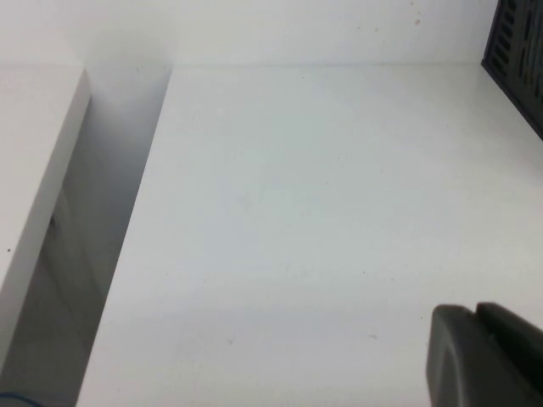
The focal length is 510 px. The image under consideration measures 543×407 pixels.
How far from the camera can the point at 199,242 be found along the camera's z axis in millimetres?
368

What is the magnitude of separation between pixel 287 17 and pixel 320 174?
0.675 feet

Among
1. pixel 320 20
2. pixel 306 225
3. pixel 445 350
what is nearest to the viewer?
pixel 445 350

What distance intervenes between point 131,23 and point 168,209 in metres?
0.25

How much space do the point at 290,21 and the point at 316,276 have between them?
0.32 meters

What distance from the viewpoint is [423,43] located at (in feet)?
1.86

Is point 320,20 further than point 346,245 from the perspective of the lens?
Yes

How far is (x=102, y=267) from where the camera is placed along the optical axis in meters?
0.79

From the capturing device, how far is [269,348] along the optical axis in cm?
30.2

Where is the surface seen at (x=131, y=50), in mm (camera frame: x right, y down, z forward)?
(-148, -174, 559)

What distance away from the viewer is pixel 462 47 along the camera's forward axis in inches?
22.43

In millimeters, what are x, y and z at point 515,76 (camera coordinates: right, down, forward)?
(245, -133, 513)

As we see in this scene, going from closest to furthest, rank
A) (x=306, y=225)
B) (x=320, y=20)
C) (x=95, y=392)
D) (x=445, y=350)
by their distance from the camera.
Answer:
(x=445, y=350)
(x=95, y=392)
(x=306, y=225)
(x=320, y=20)

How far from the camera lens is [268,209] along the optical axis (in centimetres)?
39.6

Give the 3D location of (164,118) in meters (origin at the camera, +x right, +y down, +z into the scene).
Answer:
(-0.101, -0.089, 0.496)

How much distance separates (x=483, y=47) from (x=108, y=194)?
0.49 metres

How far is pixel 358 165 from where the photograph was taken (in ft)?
1.44

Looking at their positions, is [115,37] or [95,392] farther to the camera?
[115,37]

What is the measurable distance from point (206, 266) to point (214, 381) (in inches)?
3.40

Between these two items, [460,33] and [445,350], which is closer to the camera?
[445,350]

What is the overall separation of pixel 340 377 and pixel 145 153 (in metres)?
0.44

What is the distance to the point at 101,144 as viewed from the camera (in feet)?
2.10

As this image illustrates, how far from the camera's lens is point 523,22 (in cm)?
49.0
